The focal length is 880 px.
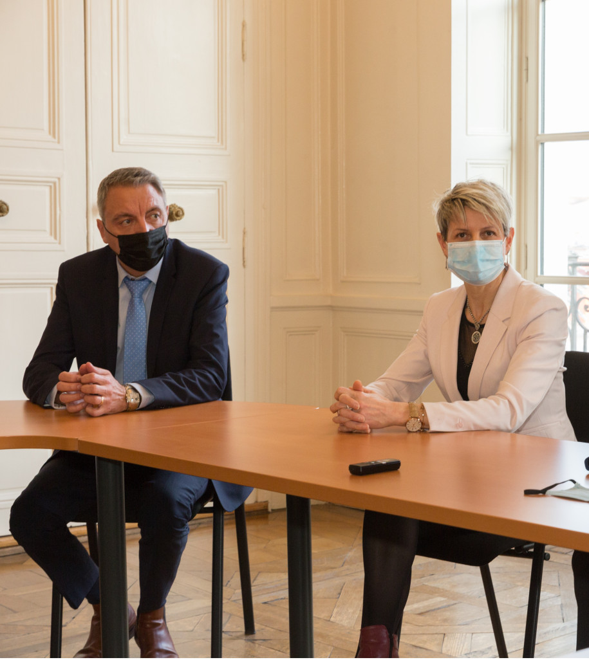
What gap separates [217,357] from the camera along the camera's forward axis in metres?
2.43

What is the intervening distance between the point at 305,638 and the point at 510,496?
57 centimetres

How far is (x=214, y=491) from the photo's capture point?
231 cm

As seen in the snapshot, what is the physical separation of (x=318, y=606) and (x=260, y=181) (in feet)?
6.61

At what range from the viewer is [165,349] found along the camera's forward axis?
97.1 inches

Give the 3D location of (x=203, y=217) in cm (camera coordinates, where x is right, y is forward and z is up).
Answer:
(-41, 397, 51)

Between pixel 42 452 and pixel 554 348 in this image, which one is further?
pixel 42 452

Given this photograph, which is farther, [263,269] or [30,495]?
[263,269]

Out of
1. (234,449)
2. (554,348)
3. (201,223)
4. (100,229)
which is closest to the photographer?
(234,449)

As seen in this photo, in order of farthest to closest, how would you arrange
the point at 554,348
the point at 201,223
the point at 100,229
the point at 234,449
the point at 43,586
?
the point at 201,223
the point at 43,586
the point at 100,229
the point at 554,348
the point at 234,449

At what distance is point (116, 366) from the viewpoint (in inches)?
99.0

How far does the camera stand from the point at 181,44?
3.88m

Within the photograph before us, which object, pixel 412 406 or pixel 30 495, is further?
pixel 30 495

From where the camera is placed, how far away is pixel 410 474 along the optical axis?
1.47m

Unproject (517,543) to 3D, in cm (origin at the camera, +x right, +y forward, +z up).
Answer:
(51, 200, -49)

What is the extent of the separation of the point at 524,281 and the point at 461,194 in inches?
11.1

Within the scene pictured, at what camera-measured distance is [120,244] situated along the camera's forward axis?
246 cm

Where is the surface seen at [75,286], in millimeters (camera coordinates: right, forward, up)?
(-637, 2547, 126)

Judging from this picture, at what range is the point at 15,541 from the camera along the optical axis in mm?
3568

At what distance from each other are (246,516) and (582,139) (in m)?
2.24

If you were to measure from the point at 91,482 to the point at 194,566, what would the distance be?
3.94 feet

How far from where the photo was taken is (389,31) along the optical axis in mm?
3926

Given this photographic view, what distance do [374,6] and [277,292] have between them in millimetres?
1384
